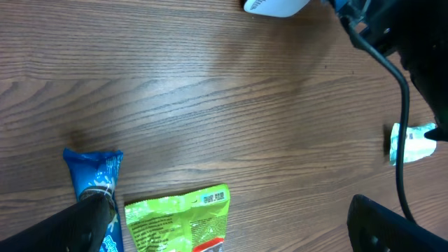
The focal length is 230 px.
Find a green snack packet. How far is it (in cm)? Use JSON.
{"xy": [176, 223], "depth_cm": 30.2}
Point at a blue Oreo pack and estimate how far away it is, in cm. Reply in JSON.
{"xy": [94, 166], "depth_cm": 24.9}
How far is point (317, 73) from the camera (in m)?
0.393
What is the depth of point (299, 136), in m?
0.388
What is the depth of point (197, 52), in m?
0.315
